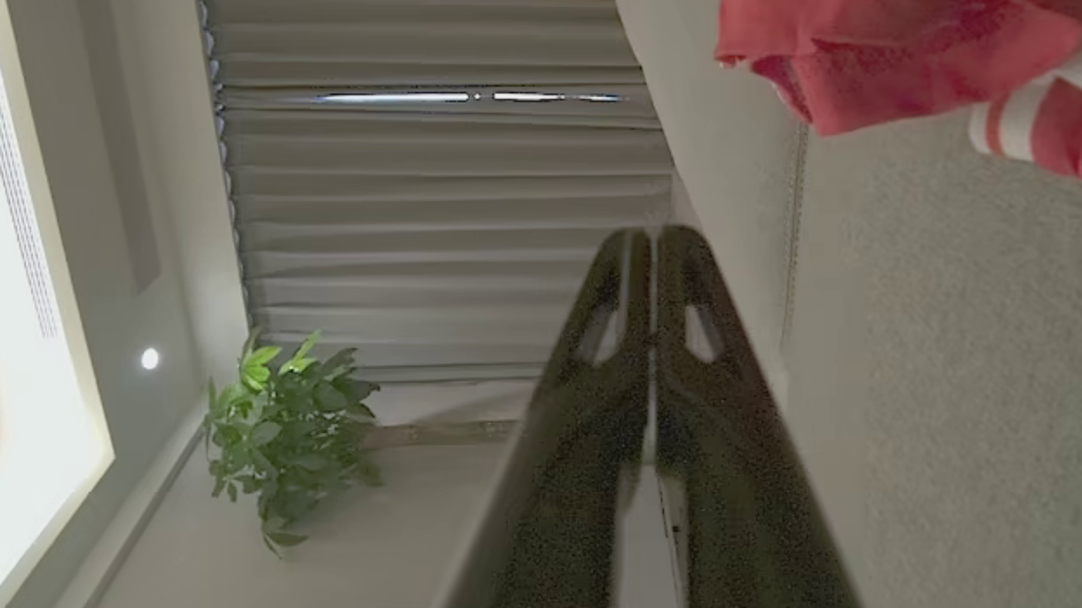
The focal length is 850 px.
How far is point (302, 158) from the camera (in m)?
3.880
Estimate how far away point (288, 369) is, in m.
3.476
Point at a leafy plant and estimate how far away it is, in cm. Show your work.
Location: (292, 418)
Edges: (215, 492), (362, 379)
Apparent size = √((362 - 215)² + (492 - 379)²) = 185 px
Physical size ≈ 69.5 cm
Depth = focal length × physical size / apparent size = 850 × 69.5 / 185 = 319.3 cm
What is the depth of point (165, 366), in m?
3.869
